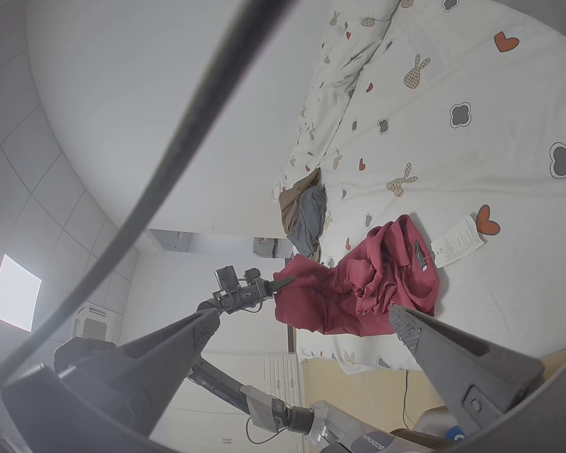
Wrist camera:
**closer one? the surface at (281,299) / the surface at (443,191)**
the surface at (443,191)

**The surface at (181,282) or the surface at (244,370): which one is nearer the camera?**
the surface at (244,370)

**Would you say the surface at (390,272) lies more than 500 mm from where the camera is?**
nope

